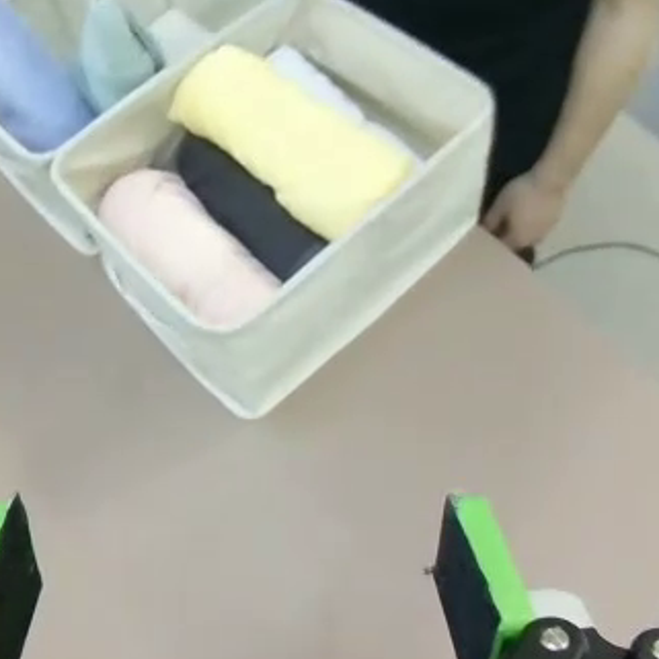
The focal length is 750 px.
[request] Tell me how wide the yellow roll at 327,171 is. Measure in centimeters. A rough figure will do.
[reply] 7
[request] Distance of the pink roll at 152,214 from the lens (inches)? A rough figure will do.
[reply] 23
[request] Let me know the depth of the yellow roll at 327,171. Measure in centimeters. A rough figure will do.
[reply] 51
